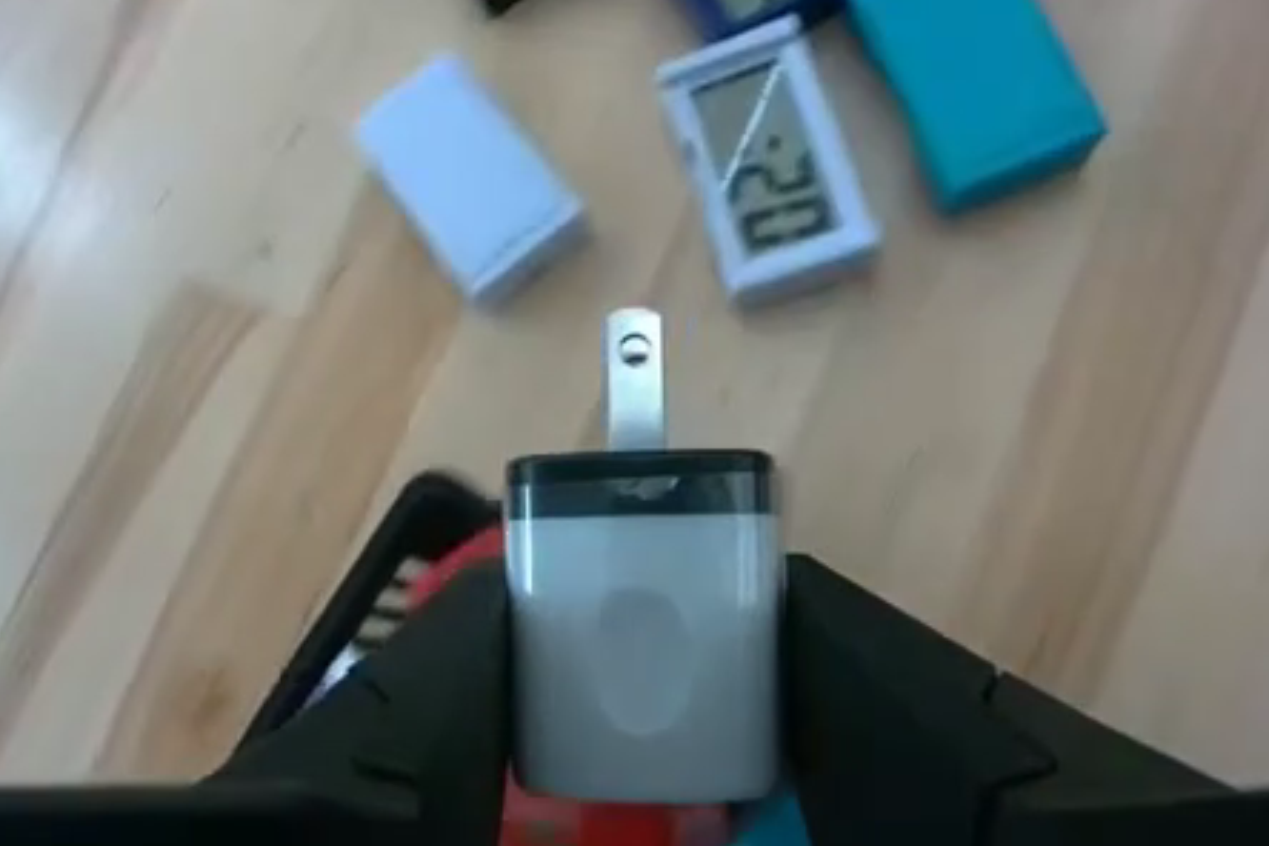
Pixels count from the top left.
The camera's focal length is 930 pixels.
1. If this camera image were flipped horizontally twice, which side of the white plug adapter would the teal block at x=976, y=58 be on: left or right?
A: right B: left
A: right
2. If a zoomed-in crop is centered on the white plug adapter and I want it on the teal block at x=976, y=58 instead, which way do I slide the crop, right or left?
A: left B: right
B: right
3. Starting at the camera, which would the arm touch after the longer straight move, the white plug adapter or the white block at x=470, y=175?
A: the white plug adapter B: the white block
B: the white block
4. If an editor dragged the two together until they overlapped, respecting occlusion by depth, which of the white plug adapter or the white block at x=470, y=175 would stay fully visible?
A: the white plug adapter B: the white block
A: the white plug adapter
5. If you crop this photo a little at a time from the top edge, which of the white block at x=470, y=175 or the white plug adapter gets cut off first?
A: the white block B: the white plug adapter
A: the white block
